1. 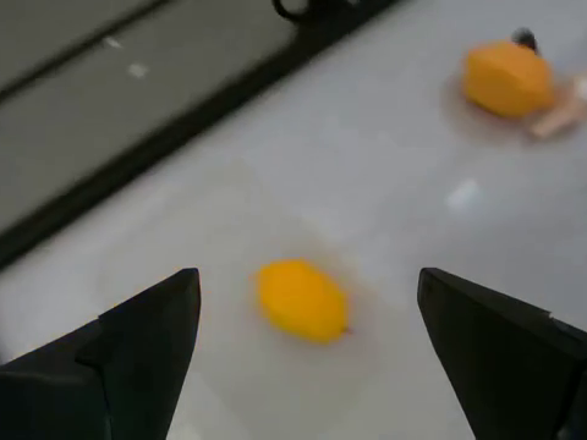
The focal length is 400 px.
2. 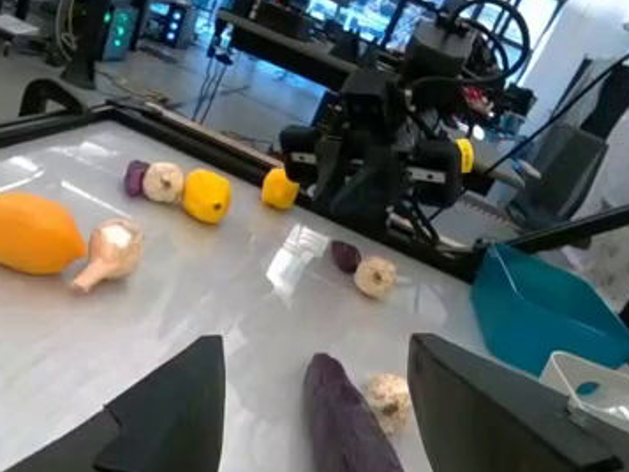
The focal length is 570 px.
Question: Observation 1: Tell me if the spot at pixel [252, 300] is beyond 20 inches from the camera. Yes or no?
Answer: no

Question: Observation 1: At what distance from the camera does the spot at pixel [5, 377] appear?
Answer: about 1.5 inches

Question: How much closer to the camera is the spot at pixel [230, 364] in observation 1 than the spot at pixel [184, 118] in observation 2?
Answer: 21.6 inches

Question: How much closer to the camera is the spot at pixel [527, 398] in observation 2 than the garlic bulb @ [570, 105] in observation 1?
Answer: 10.1 inches

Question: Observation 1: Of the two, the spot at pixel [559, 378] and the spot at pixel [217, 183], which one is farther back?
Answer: the spot at pixel [217, 183]

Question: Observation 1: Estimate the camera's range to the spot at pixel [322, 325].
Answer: about 9.8 inches

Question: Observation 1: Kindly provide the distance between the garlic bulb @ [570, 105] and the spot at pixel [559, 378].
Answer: about 13.7 inches

